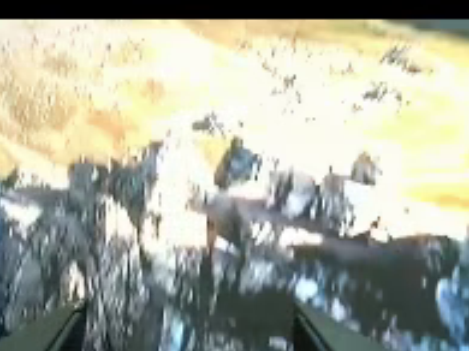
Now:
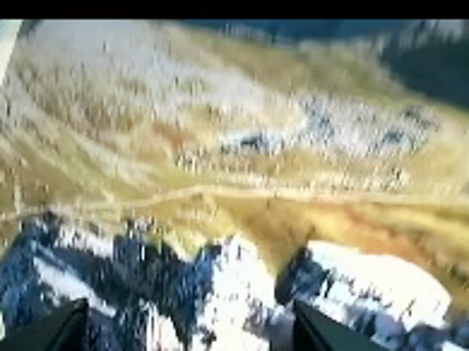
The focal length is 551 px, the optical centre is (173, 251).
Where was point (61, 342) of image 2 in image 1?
on the gripper
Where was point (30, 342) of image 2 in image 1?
on the gripper
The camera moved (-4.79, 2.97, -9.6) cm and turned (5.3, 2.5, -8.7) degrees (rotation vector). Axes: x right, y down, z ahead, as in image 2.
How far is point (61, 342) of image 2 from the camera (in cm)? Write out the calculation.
Same point in image 1: it moves with the camera, so can't triangulate
Depth by eye ~ 13.8 cm
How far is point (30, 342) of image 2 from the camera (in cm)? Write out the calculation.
Same point in image 1: it moves with the camera, so can't triangulate
Depth by eye ~ 13.1 cm
